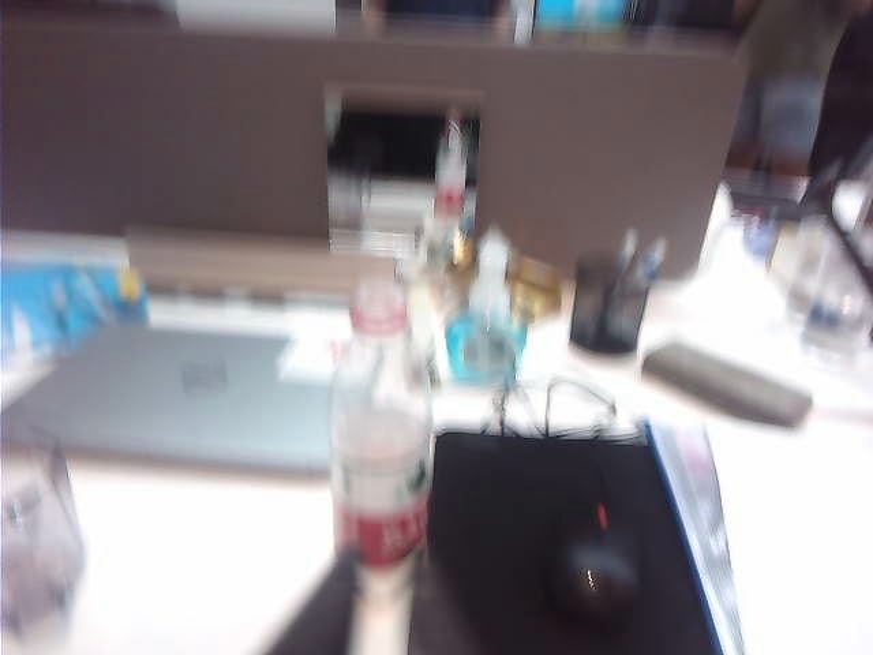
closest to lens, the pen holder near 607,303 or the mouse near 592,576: The mouse
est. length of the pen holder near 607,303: 11.4 cm
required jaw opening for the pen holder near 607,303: 7.6 cm
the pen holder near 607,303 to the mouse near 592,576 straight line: 35.9 cm
